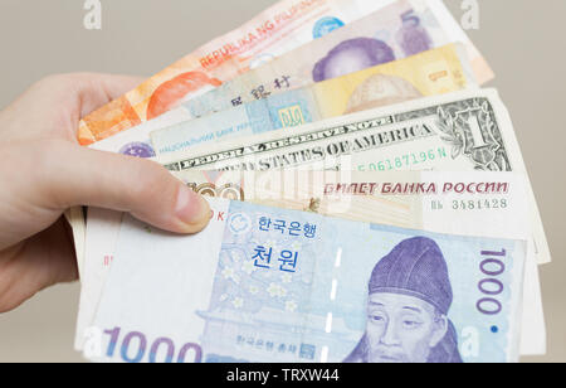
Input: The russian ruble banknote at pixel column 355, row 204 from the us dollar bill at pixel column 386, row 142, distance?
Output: roughly 2.9 cm
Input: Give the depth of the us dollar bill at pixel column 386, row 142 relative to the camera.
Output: roughly 29.1 cm
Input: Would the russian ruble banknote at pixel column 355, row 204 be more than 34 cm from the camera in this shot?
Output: no
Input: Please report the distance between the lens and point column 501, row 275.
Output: roughly 26.3 cm
